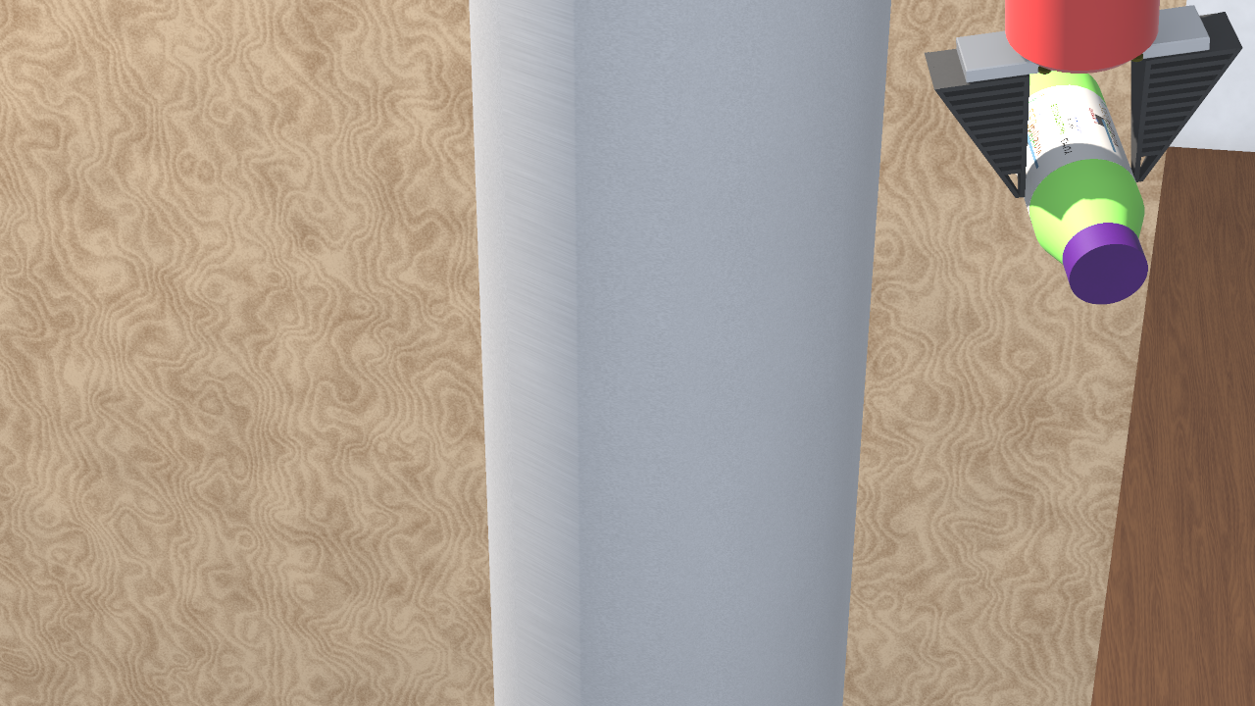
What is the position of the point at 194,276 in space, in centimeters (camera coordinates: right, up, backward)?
(-22.3, 4.0, -104.1)

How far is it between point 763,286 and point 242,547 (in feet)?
2.72

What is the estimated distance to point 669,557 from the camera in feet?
1.21

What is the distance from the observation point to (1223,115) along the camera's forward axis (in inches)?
140.79

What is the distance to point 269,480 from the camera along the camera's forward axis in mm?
1103

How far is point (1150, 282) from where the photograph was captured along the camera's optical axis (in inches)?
126.30

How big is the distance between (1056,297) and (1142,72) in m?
0.20

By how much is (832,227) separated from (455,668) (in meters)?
0.83

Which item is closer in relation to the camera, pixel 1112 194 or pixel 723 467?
pixel 723 467

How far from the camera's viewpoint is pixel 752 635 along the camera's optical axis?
38.2 cm

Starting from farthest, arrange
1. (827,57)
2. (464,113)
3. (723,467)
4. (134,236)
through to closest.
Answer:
(134,236) > (464,113) > (723,467) > (827,57)

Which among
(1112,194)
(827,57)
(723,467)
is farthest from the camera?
(1112,194)

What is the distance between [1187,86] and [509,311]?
47.8cm

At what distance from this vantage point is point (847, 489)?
15.33 inches

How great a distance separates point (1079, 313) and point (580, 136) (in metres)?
0.66

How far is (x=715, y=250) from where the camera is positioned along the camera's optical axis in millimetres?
341

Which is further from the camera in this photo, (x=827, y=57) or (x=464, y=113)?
(x=464, y=113)

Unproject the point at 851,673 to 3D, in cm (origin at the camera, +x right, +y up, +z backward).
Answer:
(12.1, -17.3, -109.3)

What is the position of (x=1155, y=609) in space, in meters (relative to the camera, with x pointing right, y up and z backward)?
(0.656, -0.319, -2.514)

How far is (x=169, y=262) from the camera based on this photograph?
3.412 ft

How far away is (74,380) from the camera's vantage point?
3.585 ft

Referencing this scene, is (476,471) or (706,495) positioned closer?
(706,495)

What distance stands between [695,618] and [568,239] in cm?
8.0
